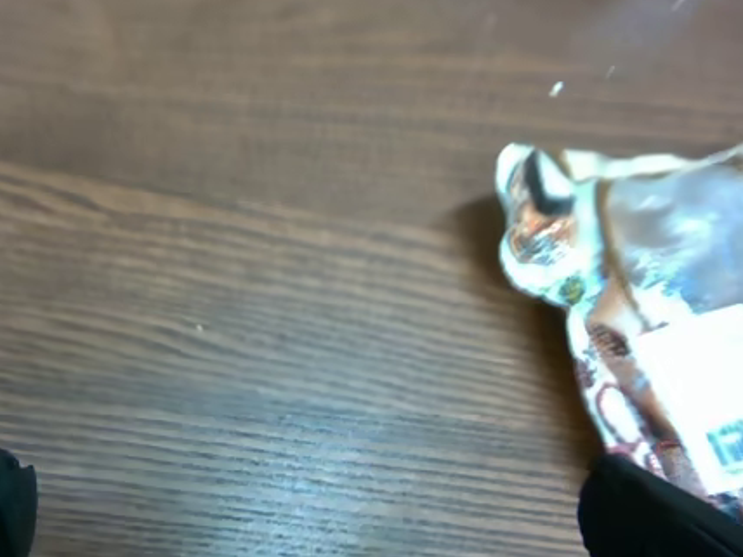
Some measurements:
left or right the crinkled snack bag at (683, 301) = right
the crinkled snack bag at (683, 301) depth value (mm) = 184
